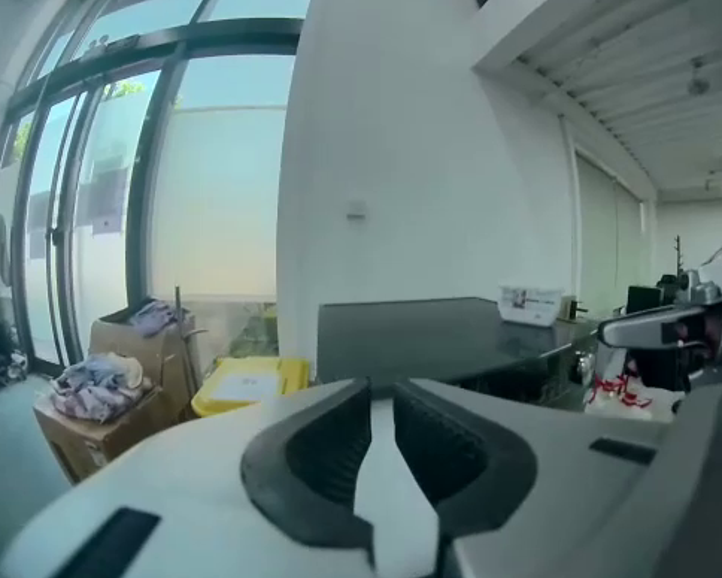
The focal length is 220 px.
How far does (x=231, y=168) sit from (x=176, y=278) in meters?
0.78

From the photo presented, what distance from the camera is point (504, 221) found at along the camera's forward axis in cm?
124.9

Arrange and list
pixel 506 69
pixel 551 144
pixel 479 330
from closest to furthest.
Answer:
pixel 479 330, pixel 506 69, pixel 551 144

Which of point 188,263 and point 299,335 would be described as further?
point 188,263

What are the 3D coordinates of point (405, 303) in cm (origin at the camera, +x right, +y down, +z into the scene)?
(14.5, 5.1, 74.0)

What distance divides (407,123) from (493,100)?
2.587 ft

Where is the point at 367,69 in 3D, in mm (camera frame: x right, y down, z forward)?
(13, -1232, 934)

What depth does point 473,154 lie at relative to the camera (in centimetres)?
113.7

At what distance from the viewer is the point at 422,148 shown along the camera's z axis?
1070mm

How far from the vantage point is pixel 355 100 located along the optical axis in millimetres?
959

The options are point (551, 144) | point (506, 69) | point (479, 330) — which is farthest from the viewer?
point (551, 144)

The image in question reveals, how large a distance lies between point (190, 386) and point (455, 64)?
94.98 inches

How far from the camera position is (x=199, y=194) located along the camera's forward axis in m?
1.19

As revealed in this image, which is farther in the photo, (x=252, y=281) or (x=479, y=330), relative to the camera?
(x=252, y=281)

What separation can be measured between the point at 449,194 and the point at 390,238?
0.45 m

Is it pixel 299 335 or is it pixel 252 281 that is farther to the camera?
pixel 252 281

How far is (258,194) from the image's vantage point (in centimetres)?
126.1

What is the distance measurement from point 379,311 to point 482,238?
960 mm

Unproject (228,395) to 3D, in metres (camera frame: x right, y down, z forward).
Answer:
(-0.444, 0.361, 0.683)

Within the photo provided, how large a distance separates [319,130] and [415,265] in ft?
2.78

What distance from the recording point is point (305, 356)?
3.581 feet

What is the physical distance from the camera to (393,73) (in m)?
0.96

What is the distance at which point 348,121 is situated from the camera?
3.193 feet
